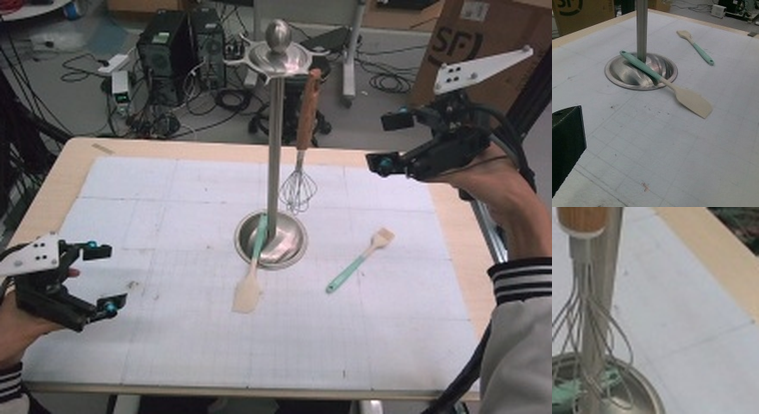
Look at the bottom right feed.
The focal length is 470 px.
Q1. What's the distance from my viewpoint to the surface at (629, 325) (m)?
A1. 0.509 metres

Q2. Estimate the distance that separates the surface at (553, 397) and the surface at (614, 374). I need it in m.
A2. 0.066 metres

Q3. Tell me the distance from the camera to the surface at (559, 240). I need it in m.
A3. 0.578 metres

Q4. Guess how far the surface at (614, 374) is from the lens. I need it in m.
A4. 0.449 metres

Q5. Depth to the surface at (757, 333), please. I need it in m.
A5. 0.532 metres

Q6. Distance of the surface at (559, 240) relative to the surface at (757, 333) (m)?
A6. 0.255 metres

